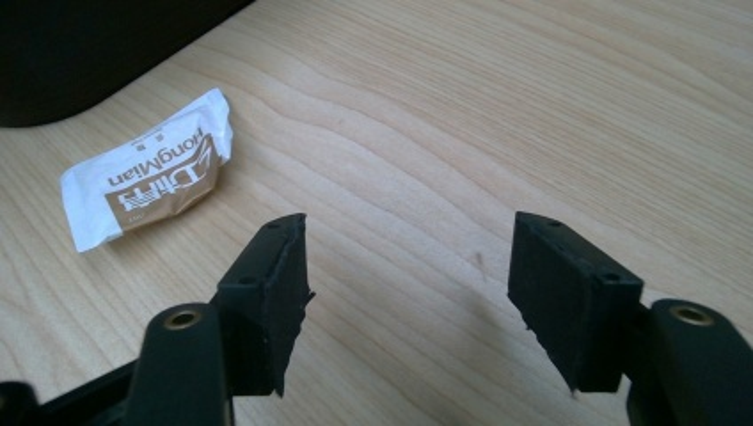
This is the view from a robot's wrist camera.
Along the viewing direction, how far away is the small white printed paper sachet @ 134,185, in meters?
0.138 meters
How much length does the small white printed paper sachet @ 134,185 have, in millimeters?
63 millimeters
